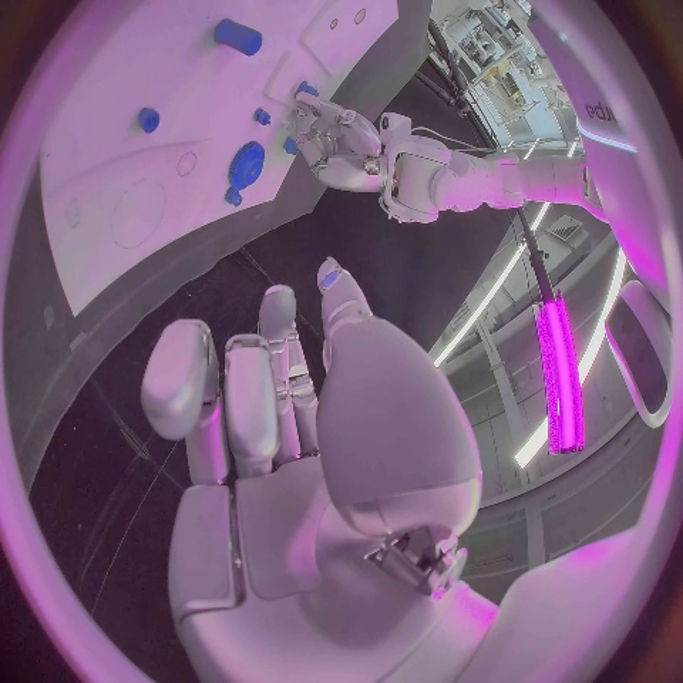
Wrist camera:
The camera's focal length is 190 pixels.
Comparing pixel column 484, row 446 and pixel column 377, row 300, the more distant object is pixel column 484, row 446.
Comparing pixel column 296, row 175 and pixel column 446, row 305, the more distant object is pixel column 446, row 305.
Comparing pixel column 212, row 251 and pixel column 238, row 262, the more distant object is pixel column 238, row 262.
